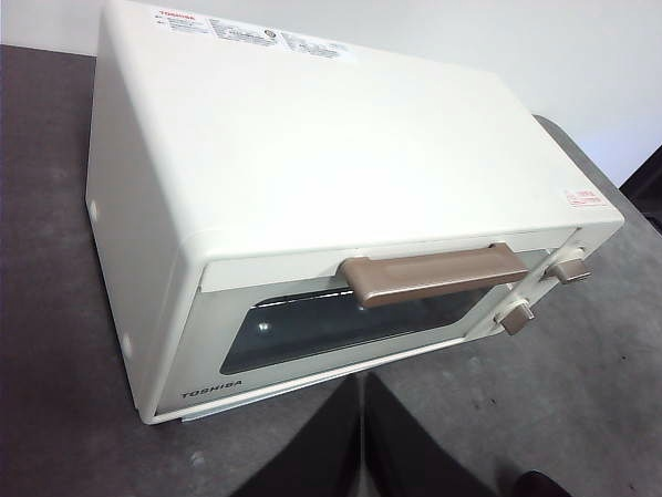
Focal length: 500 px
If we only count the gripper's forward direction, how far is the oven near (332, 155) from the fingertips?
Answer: 19.5 centimetres
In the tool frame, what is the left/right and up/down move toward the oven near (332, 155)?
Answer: 1.9 centimetres to the left, 2.9 centimetres up
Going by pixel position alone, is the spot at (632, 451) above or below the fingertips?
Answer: below
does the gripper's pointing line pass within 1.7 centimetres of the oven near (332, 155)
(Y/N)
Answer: N
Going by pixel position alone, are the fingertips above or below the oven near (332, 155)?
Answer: below
